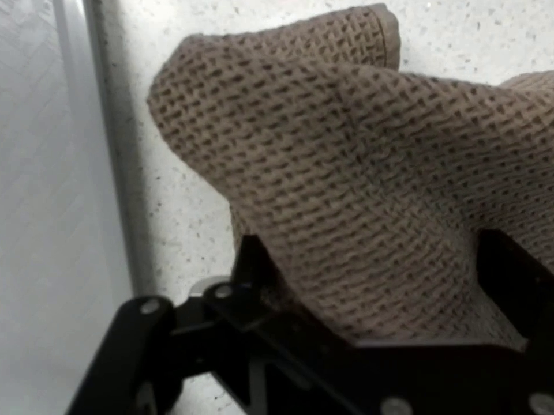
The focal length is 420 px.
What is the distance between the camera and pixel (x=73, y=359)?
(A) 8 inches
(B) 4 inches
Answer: (A)
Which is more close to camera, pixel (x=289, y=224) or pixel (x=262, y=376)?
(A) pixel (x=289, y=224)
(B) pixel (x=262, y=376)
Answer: (B)
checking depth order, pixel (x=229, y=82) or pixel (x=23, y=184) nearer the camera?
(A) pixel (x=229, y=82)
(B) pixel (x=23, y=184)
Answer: (A)
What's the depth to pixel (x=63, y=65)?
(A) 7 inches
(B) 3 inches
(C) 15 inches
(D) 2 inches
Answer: (A)
